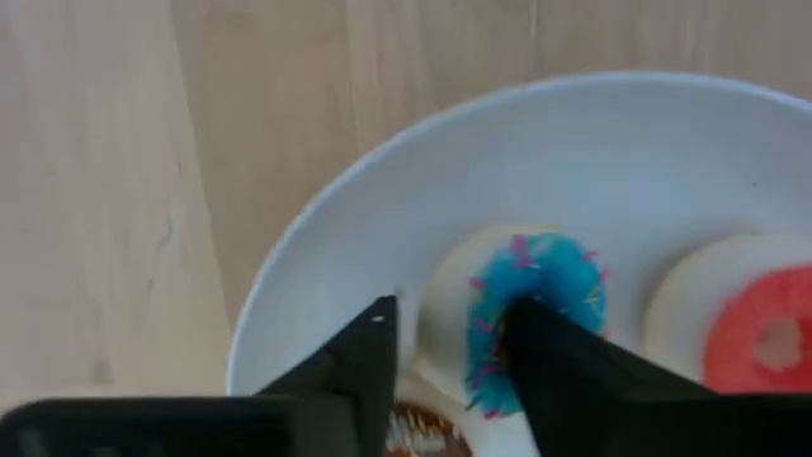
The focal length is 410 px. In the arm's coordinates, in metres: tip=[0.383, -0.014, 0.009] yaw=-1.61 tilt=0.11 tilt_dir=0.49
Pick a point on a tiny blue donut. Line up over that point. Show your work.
Tiny blue donut: pixel (539, 274)
Where the gripper would land: (447, 304)
Gap right in the image ≈ 0.023 m
Gap up in the image ≈ 0.011 m
Image right, in the arm's axes = (cos(yaw), sin(yaw)) = (cos(-1.61), sin(-1.61)) = (-0.039, -0.999)
Image up, in the arm's axes = (-sin(yaw), cos(yaw)) = (0.999, -0.039)
Move = gap right × image right + gap up × image up = 0.023 × (-0.039, -0.999) + 0.011 × (0.999, -0.039) = (0.010, -0.023) m
Target = tip + move = (0.383, -0.014) + (0.010, -0.023) = (0.393, -0.037) m
Distance to move = √(0.010² + (-0.023)²) = 0.025 m
Already lined up (within 0.02 m)? 0.025 ≥ 0.02, so no
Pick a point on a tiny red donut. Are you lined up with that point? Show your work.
Tiny red donut: pixel (761, 337)
Where the gripper would land: (447, 304)
Gap right in the image ≈ 0.077 m
Gap up in the image ≈ -0.004 m
Image right, in the arm's axes = (cos(yaw), sin(yaw)) = (cos(-1.61), sin(-1.61)) = (-0.039, -0.999)
Image up, in the arm's axes = (-sin(yaw), cos(yaw)) = (0.999, -0.039)
Move = gap right × image right + gap up × image up = 0.077 × (-0.039, -0.999) + (-0.004) × (0.999, -0.039) = (-0.007, -0.077) m
Target = tip + move = (0.383, -0.014) + (-0.007, -0.077) = (0.376, -0.091) m
Distance to move = √((-0.007)² + (-0.077)²) = 0.077 m
Lined up (within 0.02 m)? 0.077 ≥ 0.02, so no
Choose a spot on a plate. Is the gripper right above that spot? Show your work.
Plate: pixel (379, 191)
Where the gripper would land: (447, 304)
Gap right in the image ≈ -0.018 m
Gap up in the image ≈ 0.029 m
Image right, in the arm's axes = (cos(yaw), sin(yaw)) = (cos(-1.61), sin(-1.61)) = (-0.039, -0.999)
Image up, in the arm's axes = (-sin(yaw), cos(yaw)) = (0.999, -0.039)
Move = gap right × image right + gap up × image up = -0.018 × (-0.039, -0.999) + 0.029 × (0.999, -0.039) = (0.030, 0.017) m
Target = tip + move = (0.383, -0.014) + (0.030, 0.017) = (0.413, 0.003) m
Distance to move = √(0.030² + 0.017²) = 0.034 m
Lined up (within 0.02 m)? 0.034 ≥ 0.02, so no
